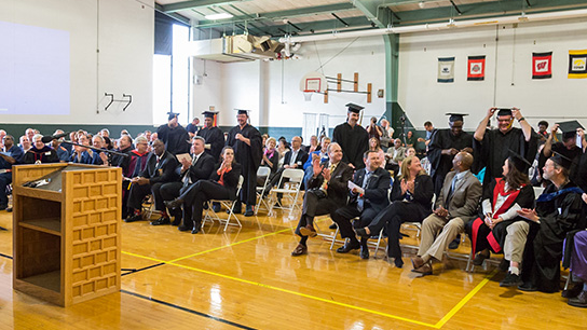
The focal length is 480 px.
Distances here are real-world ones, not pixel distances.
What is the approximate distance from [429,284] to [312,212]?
1.44m

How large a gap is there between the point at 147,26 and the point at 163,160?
8.35 metres

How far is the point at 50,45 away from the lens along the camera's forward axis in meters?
11.4

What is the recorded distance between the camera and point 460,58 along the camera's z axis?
43.8 feet

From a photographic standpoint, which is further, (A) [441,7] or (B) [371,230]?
(A) [441,7]

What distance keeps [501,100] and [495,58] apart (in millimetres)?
1113

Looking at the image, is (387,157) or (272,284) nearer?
(272,284)

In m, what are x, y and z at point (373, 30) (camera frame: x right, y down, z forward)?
(2.22, -3.74, 13.45)

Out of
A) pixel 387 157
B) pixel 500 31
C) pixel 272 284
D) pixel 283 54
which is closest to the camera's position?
pixel 272 284

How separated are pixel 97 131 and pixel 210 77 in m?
5.25

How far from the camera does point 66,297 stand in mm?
3510

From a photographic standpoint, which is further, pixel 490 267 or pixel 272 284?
pixel 490 267

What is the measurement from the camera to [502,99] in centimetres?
1282

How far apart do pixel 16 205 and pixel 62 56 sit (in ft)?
30.1

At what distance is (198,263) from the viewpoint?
4.83 meters

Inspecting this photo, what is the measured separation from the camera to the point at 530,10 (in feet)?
39.7

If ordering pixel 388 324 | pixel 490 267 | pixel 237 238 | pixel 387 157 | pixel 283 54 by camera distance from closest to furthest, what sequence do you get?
pixel 388 324 < pixel 490 267 < pixel 237 238 < pixel 387 157 < pixel 283 54

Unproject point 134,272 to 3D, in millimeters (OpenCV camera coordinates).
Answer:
(-1490, 1003, 4463)

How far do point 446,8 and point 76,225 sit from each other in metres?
12.1

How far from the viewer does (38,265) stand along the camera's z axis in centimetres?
402

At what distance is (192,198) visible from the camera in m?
6.30

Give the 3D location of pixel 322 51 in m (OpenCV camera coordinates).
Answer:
(0.92, -3.70, 15.64)

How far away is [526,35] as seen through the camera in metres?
12.4
